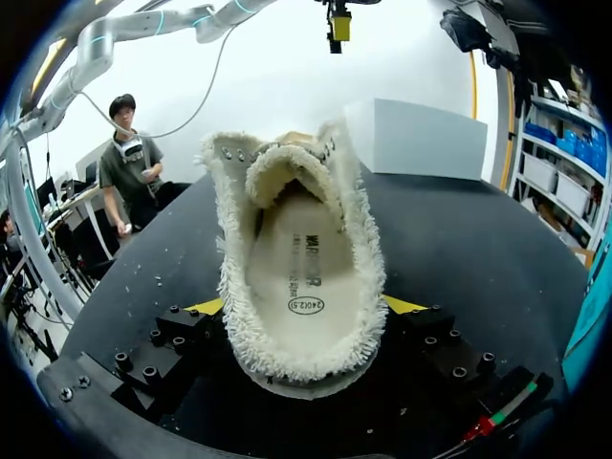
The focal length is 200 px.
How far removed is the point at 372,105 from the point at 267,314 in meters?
0.360

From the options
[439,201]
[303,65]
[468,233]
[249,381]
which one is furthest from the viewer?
[303,65]

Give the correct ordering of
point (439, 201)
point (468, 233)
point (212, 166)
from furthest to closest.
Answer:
point (439, 201) → point (468, 233) → point (212, 166)

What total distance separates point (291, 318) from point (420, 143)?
37.6 centimetres

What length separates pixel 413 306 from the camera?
0.084 metres

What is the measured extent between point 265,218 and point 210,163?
0.203ft

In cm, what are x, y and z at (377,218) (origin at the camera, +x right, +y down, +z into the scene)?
(7.4, -1.0, 20.9)

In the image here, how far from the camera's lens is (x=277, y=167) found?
0.399 ft

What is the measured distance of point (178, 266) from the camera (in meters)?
0.152

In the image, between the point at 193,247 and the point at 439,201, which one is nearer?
the point at 193,247

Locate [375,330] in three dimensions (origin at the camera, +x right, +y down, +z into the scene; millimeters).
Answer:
(23, 35, 59)

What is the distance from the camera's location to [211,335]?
0.074 m

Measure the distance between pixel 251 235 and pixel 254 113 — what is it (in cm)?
147.8

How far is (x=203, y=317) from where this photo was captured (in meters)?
0.071

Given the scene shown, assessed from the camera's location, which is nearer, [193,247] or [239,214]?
[239,214]

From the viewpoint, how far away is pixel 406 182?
1.023 ft

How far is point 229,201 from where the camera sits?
0.321ft

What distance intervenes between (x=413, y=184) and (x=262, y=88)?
1.388 metres

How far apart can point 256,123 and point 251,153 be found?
1413mm

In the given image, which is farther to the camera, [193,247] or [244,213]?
[193,247]

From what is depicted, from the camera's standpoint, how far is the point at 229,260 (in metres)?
0.081

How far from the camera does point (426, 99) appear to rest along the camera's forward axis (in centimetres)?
120.7

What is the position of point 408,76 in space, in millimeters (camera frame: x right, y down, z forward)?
(799, -1194, 1125)
